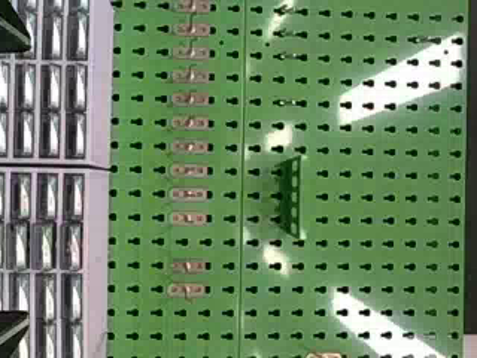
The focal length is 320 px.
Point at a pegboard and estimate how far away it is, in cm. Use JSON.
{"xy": [325, 93], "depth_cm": 68.5}
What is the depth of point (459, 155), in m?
0.697
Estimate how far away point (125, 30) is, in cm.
67.1
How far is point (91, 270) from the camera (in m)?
0.539
